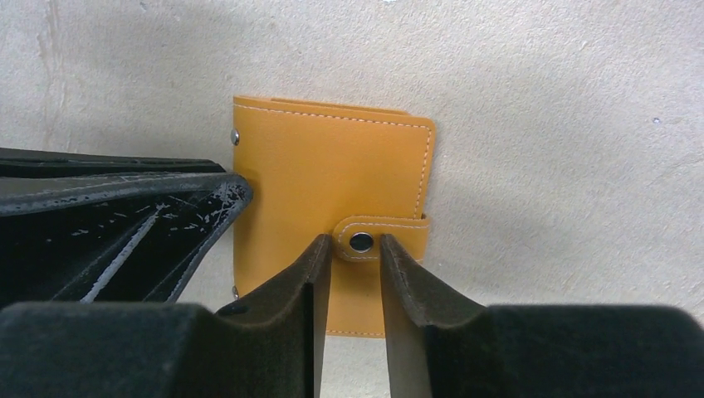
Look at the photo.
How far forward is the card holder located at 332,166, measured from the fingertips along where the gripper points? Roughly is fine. Roughly 2 centimetres.
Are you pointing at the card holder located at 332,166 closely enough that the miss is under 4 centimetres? Yep.
